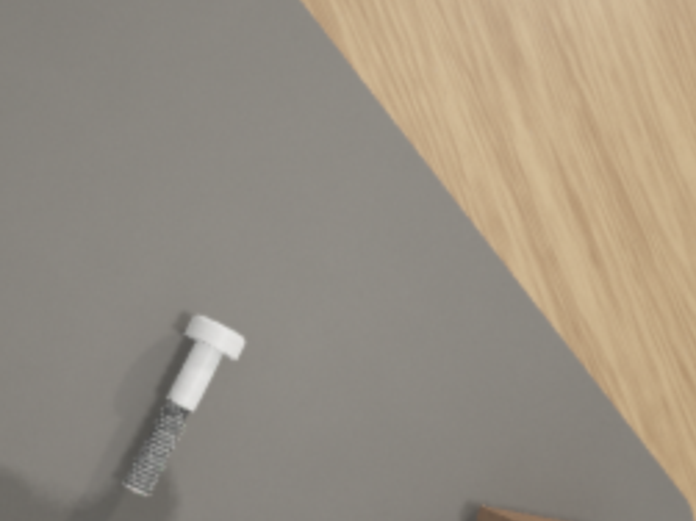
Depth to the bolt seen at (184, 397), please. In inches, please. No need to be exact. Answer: 8 inches.
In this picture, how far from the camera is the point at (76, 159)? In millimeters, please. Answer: Its depth is about 193 millimeters.
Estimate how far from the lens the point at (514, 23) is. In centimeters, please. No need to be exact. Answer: Maybe 25 centimeters.
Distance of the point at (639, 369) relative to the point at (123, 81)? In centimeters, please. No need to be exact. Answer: They're about 19 centimeters apart.
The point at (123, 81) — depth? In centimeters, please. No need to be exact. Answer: The depth is 20 centimeters.
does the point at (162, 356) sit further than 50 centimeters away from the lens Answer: no
